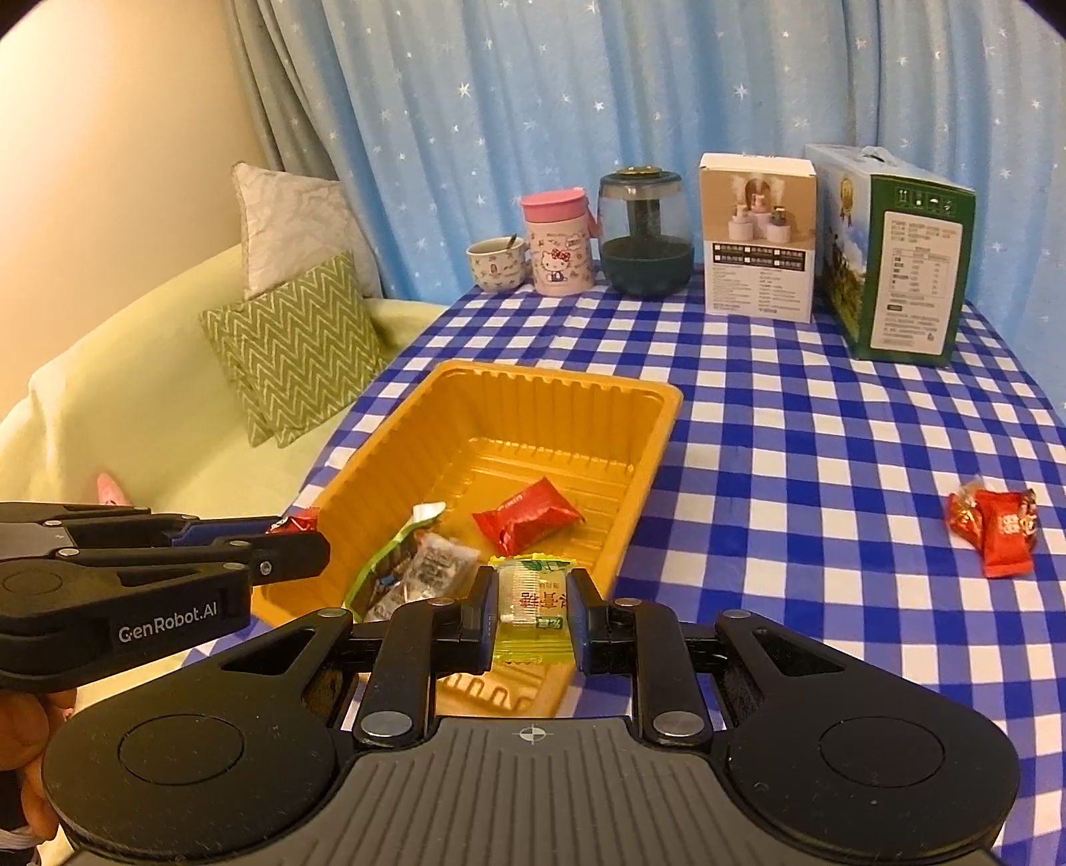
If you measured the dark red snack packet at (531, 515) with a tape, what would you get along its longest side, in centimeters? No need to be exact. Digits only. 6
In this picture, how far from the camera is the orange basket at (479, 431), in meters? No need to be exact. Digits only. 0.45
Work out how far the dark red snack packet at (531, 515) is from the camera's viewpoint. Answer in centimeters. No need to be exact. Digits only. 34
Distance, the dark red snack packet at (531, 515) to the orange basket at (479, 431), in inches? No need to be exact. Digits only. 5
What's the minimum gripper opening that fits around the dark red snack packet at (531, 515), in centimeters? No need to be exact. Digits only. 4
